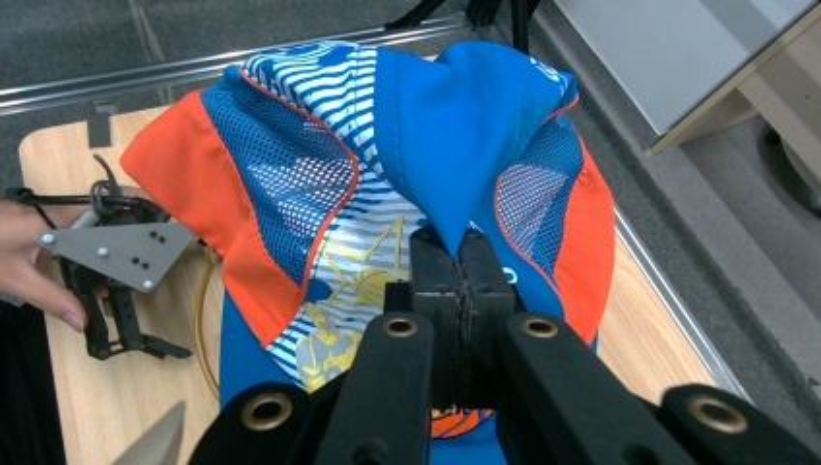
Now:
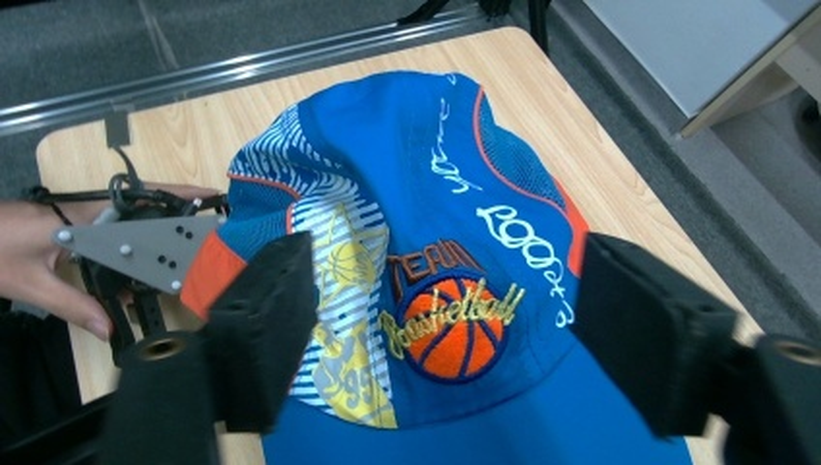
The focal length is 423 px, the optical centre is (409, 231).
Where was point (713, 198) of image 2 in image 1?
[677, 213]
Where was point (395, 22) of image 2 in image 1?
[383, 26]
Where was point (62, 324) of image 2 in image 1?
[39, 314]
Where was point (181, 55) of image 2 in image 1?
[167, 48]
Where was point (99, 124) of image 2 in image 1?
[82, 125]
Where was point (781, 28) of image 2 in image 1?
[743, 56]
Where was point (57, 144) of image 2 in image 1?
[39, 142]
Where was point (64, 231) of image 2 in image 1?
[48, 234]
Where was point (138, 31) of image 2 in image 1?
[124, 21]
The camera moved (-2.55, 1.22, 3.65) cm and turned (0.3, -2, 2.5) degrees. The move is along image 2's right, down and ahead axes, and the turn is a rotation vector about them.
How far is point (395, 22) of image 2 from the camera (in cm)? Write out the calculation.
Same point in image 1: (383, 26)
Lens distortion: small
Without the rotation = (383, 26) rotated by (-0.3, 2, -2.5) degrees = (389, 30)
Shift in y = 30 - 22 = 8 px, too small to triangulate
Estimated depth ~ 142.7 cm
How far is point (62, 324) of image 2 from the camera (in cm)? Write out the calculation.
Same point in image 1: (39, 314)
Lens distortion: small
Without the rotation = (39, 314) rotated by (-0.3, 2, -2.5) degrees = (68, 329)
Shift in x = 68 - 62 = 6 px, too small to triangulate
Estimated depth ~ 40.4 cm
